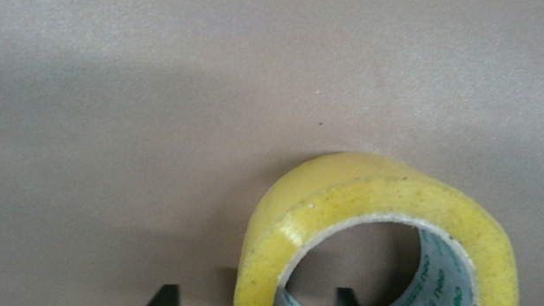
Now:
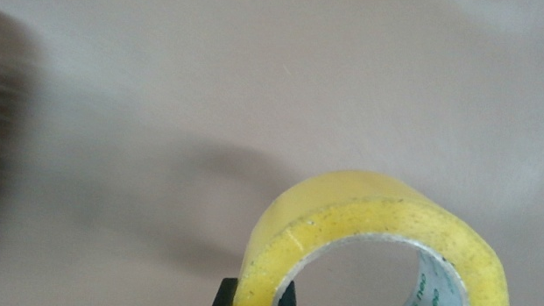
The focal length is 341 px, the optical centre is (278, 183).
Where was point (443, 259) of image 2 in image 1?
moved
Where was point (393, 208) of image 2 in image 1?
moved
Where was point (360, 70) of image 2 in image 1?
out of view
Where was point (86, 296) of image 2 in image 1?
out of view
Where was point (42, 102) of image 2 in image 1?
out of view
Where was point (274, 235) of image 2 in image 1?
moved
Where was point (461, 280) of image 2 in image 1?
moved
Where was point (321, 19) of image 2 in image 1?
out of view
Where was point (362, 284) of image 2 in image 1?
[391, 149]
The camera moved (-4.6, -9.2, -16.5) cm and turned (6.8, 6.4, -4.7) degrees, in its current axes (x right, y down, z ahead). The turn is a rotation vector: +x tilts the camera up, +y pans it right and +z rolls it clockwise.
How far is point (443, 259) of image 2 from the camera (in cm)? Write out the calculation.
Match in image 1: it moved, so can't triangulate
Depth ≈ 12.5 cm
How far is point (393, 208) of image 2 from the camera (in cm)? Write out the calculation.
Match in image 1: it moved, so can't triangulate
Depth ≈ 12.1 cm
